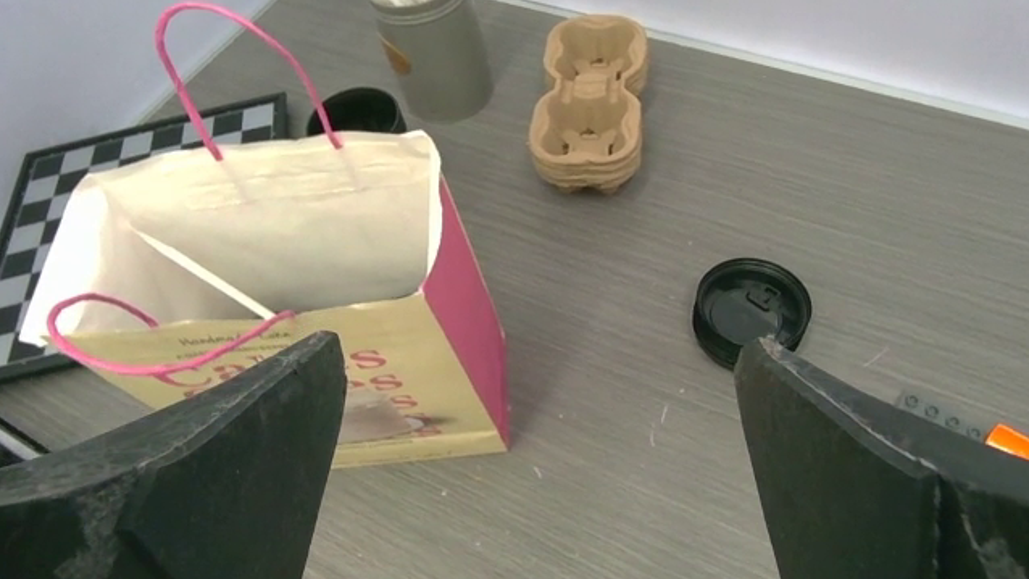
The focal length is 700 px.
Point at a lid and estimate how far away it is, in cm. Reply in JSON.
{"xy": [754, 302], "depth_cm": 58.7}
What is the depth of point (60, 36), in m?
0.811
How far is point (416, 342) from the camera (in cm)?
38.7
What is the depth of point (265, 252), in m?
0.490
